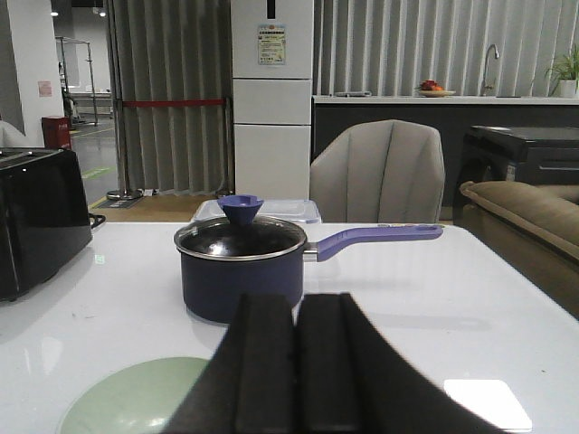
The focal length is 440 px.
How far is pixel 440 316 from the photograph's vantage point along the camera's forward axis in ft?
1.880

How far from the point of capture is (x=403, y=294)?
0.634m

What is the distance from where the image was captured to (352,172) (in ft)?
5.339

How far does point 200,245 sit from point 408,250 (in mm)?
406

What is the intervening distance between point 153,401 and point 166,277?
0.303 meters

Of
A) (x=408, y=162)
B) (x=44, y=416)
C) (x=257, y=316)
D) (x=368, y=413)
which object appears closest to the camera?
(x=368, y=413)

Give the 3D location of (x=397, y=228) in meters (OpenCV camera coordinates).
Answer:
(0.148, 0.029, 0.593)

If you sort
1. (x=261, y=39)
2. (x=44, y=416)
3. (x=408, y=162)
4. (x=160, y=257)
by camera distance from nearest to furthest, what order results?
(x=44, y=416) < (x=160, y=257) < (x=408, y=162) < (x=261, y=39)

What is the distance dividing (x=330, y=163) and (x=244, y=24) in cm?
187.3

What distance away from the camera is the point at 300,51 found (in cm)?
308.6

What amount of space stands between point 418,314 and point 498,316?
10.1cm

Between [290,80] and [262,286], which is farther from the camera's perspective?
[290,80]

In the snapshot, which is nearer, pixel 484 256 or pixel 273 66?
pixel 484 256

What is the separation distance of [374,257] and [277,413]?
27.95 inches

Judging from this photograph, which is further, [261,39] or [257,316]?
[261,39]

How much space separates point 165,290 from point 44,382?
0.694ft

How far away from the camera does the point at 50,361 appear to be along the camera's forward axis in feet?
1.552

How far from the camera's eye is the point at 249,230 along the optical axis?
1.931 ft

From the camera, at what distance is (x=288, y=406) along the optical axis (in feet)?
0.251

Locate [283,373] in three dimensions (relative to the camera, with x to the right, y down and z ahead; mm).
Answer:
(-1, 31, 84)

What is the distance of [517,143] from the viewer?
179.9 cm

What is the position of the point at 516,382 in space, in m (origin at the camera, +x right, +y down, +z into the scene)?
(0.228, 0.176, 0.448)

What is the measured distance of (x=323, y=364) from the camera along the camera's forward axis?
8.9 centimetres
